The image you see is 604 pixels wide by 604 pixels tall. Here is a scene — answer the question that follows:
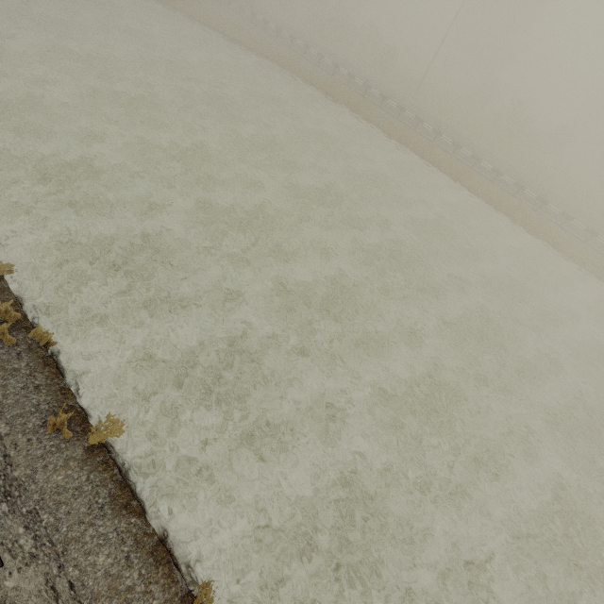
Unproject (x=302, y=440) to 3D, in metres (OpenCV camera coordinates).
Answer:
(0.01, 3.95, 8.63)

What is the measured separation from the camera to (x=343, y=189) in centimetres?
1791

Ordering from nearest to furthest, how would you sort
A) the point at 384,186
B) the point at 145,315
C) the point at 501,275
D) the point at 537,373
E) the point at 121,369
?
the point at 121,369, the point at 145,315, the point at 537,373, the point at 501,275, the point at 384,186

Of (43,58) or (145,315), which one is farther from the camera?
(43,58)

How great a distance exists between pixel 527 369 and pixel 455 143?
67.3ft

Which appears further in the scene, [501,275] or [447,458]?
[501,275]

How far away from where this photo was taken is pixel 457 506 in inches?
345

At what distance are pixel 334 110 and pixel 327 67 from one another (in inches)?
353

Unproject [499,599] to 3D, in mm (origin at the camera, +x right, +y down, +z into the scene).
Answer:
(5000, 7529, 7637)

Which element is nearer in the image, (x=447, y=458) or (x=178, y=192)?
(x=447, y=458)

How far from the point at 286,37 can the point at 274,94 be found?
49.3 ft

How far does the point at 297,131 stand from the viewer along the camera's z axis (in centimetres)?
2081

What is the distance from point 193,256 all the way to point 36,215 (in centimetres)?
536

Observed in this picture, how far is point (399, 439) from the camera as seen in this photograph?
31.3 ft

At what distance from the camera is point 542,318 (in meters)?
15.8

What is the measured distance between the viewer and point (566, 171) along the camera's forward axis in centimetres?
3294

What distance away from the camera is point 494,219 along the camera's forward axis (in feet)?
71.3

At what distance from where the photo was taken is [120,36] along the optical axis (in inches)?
835

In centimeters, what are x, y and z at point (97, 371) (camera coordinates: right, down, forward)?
(-546, 185, 807)

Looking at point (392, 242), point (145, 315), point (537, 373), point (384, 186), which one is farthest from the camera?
point (384, 186)

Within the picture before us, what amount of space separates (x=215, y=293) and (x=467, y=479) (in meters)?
10.2
